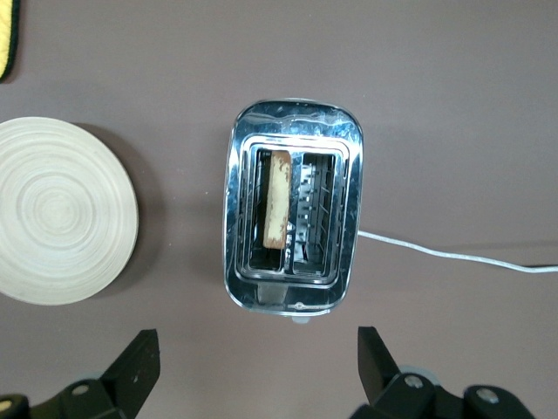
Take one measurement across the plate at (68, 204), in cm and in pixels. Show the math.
Physical size ≈ 28.9 cm
Opposite edges: (69, 123), (69, 302)
Size in pixels = 302 − 123 = 179 px
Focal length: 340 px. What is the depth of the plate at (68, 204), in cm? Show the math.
Depth = focal length × physical size ÷ size in pixels = 340 × 28.9 ÷ 179 = 54.9 cm
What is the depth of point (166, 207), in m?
0.568
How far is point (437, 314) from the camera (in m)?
0.581
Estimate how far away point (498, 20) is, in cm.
51.5
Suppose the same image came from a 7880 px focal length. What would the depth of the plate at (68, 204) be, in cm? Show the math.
Depth = focal length × physical size ÷ size in pixels = 7880 × 28.9 ÷ 179 = 1272.2 cm
